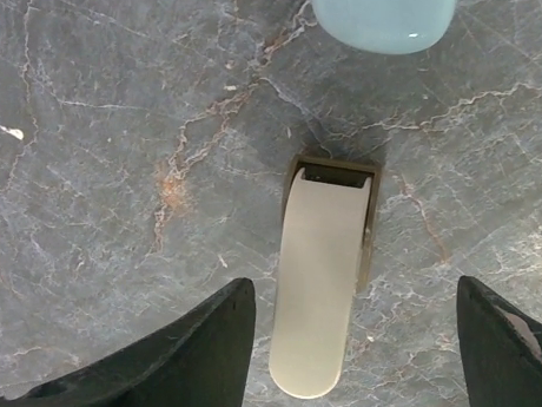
range to point <222, 283>	22.0 centimeters
sensor-to-point <104, 241> distance	22.2 centimeters
point <83, 18> depth value	15.7 centimeters
lens-to-point <539, 70> distance	12.5 centimeters
